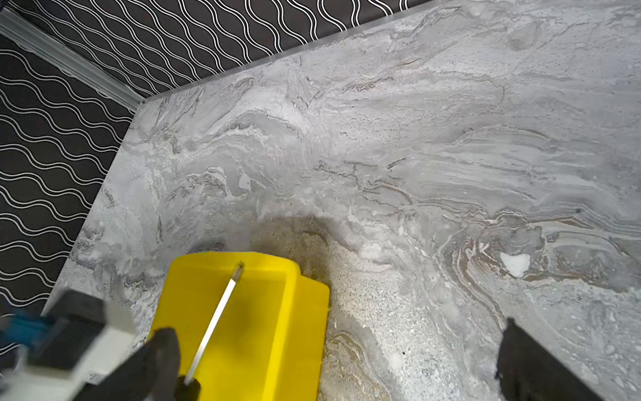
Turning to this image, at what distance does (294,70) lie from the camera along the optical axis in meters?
0.514

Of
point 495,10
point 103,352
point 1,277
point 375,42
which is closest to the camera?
point 103,352

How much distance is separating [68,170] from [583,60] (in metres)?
0.955

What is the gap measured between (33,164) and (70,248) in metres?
0.187

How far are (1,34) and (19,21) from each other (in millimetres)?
41

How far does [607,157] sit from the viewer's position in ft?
0.789

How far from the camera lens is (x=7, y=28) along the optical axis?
2.202 feet

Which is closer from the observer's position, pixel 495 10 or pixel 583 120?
pixel 583 120

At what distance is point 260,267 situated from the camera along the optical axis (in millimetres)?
310

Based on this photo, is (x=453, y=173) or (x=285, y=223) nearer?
(x=453, y=173)

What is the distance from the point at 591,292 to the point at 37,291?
3.037 feet

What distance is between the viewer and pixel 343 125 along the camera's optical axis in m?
0.413

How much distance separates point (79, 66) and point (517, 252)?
94.7 cm

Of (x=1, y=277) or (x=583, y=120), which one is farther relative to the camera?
(x=1, y=277)

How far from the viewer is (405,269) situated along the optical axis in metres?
0.307

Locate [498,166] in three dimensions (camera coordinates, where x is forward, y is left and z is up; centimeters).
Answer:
(28.6, -16.6, 3.1)

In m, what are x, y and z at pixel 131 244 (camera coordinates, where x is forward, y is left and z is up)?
(0.594, 0.325, -0.066)

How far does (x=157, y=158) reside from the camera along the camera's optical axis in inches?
26.00

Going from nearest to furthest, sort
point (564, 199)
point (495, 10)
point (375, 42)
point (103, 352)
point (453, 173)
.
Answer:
1. point (103, 352)
2. point (564, 199)
3. point (453, 173)
4. point (495, 10)
5. point (375, 42)

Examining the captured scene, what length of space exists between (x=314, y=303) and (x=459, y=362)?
12.9 centimetres

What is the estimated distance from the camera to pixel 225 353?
0.389 meters

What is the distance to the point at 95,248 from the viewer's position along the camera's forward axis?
25.97 inches

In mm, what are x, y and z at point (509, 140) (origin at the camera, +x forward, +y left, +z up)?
(288, -180, 54)
